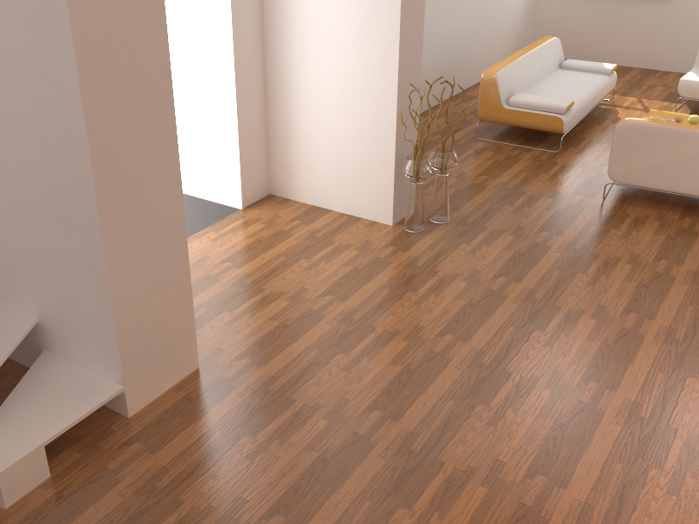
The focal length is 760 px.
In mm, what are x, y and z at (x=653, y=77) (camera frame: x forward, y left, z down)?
(9514, -3731, -2273)

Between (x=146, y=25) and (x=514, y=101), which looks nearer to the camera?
(x=146, y=25)

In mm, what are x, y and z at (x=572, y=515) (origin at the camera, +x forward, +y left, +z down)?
(3147, -897, 1022)

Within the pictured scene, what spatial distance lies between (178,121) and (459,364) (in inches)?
121

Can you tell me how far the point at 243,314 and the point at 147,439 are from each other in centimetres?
115

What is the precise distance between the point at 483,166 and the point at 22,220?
424 centimetres

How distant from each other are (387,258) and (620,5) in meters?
6.47

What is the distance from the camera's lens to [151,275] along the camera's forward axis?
11.5ft

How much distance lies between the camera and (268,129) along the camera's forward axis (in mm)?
5859

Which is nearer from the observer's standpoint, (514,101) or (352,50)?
(352,50)

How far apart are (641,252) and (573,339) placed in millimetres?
1292

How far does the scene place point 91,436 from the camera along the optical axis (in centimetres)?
351

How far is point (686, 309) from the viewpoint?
4.59m

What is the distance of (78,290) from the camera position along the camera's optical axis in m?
3.44

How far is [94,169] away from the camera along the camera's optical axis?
3.06 m

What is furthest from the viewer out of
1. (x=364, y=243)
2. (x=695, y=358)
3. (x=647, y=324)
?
(x=364, y=243)

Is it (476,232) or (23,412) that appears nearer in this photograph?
(23,412)

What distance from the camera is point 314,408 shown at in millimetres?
3722

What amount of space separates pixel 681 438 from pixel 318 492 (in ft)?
5.54

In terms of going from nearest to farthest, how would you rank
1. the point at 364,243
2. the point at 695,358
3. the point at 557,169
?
the point at 695,358, the point at 364,243, the point at 557,169

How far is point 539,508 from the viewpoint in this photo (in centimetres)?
318

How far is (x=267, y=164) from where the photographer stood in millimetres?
5982

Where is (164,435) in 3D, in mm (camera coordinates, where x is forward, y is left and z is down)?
(3524, 859, 804)
